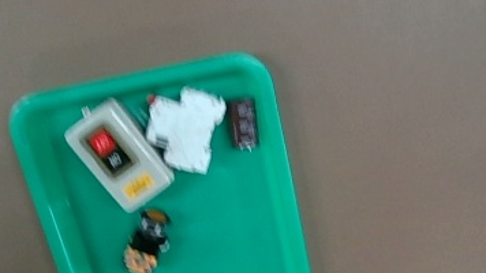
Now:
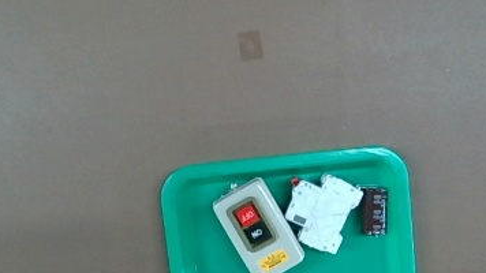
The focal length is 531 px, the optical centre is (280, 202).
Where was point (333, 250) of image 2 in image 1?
[203, 169]
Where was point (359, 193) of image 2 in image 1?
[222, 106]
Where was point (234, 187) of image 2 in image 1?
[86, 113]
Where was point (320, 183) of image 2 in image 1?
[179, 99]
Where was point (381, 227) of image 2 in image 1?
[251, 139]
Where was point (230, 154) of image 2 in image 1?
[81, 77]
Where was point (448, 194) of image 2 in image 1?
[321, 97]
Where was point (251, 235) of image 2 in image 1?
[110, 163]
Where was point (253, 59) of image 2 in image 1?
out of view
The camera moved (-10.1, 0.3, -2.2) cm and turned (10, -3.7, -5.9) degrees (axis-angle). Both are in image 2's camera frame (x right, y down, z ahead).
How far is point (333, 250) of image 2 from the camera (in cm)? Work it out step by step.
In image 1: (203, 169)
Lens distortion: small
Without the rotation = (203, 169) rotated by (-10, 3.7, 5.9) degrees = (237, 256)
Parallax in x = 237 − 333 = -96 px
Pixels from centre = 237 − 280 = -43 px
Depth = (focal length × move right − pixels from centre × move ahead) / parallax = (531 × (-10.1) − (-43) × (-2.2)) / (-96) = (-5363.1 − 94.6) / (-96) = -5457.7 / (-96) = 56.9 cm
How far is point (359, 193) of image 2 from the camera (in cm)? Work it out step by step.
In image 1: (222, 106)
Lens distortion: small
Without the rotation = (222, 106) rotated by (-10, 3.7, 5.9) degrees = (262, 196)
Parallax in x = 262 − 359 = -97 px
Pixels from centre = 262 − 280 = -18 px
Depth = (focal length × move right − pixels from centre × move ahead) / parallax = (531 × (-10.1) − (-18) × (-2.2)) / (-97) = (-5363.1 − 39.6) / (-97) = -5402.7 / (-97) = 55.7 cm
